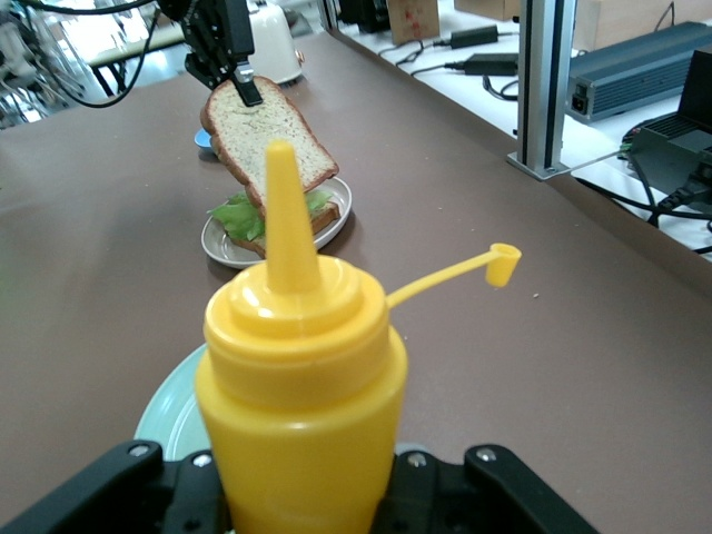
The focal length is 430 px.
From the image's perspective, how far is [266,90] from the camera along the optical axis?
1.626 ft

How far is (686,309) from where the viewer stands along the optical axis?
1.126 feet

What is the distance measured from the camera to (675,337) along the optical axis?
0.327 m

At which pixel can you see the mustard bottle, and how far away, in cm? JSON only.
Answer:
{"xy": [299, 402], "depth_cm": 8.2}

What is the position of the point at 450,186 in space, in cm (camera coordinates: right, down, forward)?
(11.8, -10.7, 55.7)

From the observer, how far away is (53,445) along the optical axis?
1.227ft

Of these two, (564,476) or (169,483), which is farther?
(564,476)

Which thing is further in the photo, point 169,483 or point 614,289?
point 614,289

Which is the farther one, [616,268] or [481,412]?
[616,268]

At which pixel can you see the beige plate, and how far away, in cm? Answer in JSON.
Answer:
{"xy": [229, 251], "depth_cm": 53.3}

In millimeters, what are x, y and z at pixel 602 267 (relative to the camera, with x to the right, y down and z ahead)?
(227, -1, 398)

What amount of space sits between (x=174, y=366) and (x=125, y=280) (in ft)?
0.649

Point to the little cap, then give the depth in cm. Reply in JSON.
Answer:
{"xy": [503, 265], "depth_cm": 15.4}

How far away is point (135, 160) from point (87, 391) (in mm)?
622

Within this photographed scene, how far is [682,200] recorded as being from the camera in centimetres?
42.1

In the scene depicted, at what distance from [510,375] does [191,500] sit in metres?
0.284

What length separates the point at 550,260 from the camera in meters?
0.418

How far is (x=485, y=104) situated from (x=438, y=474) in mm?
750

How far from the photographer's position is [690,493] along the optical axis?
0.250 metres

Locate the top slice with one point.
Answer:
(267, 139)

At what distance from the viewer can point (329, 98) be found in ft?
3.045
